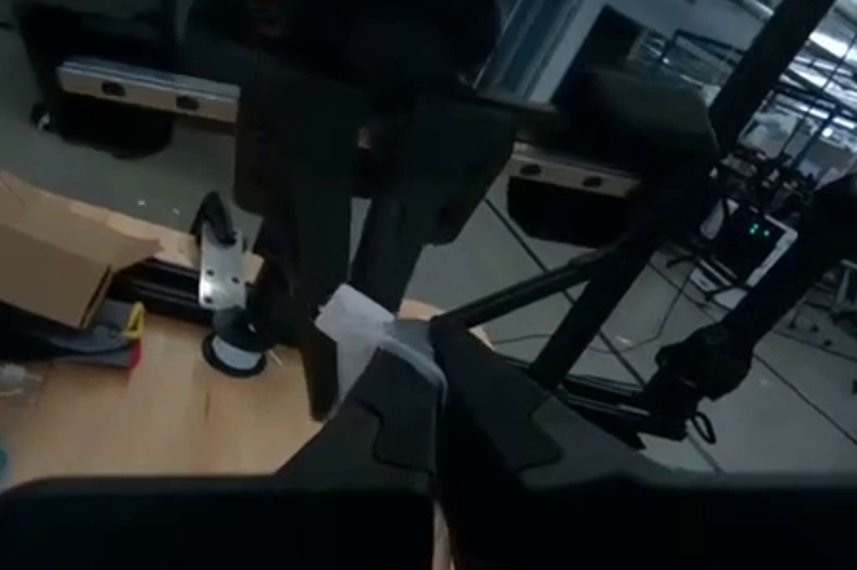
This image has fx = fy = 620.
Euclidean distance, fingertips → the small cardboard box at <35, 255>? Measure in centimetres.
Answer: 42cm
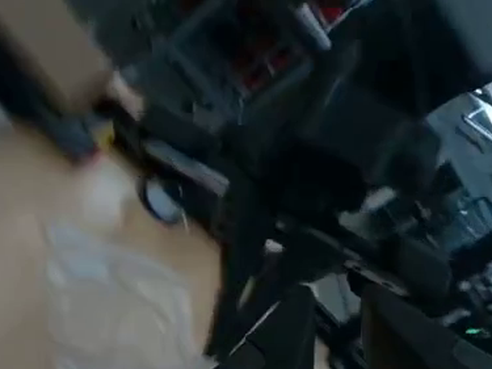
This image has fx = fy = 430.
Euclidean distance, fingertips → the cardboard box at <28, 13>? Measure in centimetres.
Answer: 39cm
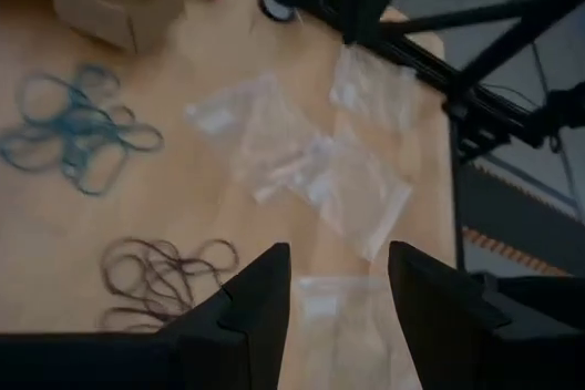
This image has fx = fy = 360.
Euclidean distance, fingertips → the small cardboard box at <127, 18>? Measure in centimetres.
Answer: 40cm
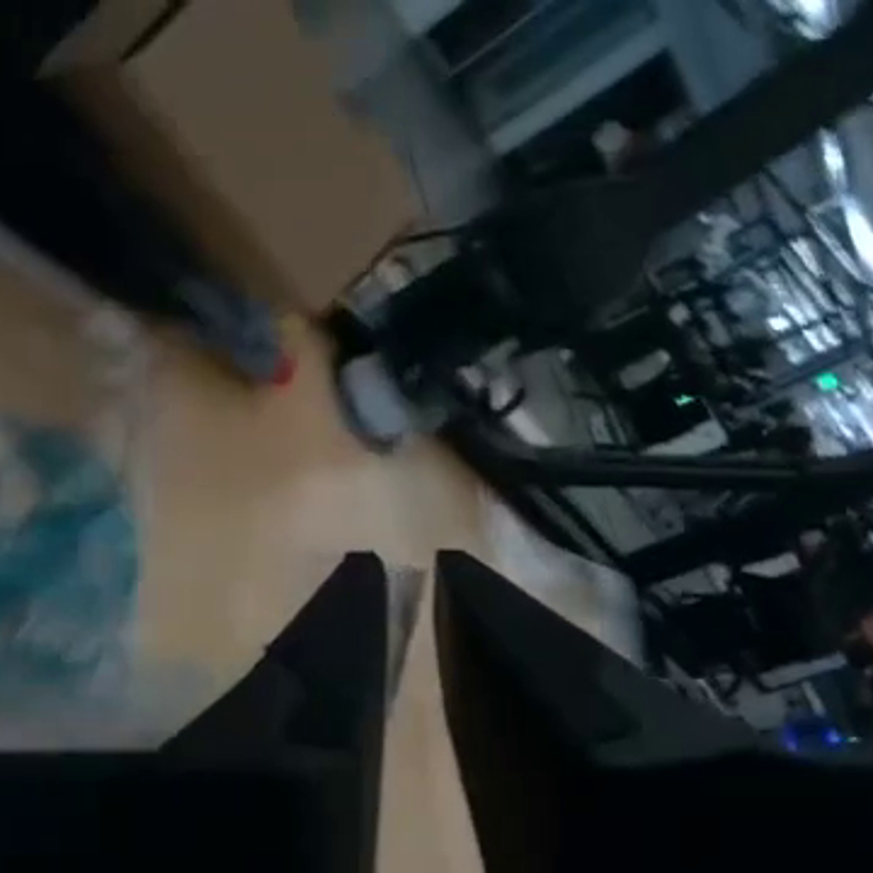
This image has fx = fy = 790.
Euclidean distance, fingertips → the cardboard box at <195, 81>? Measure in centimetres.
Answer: 18cm
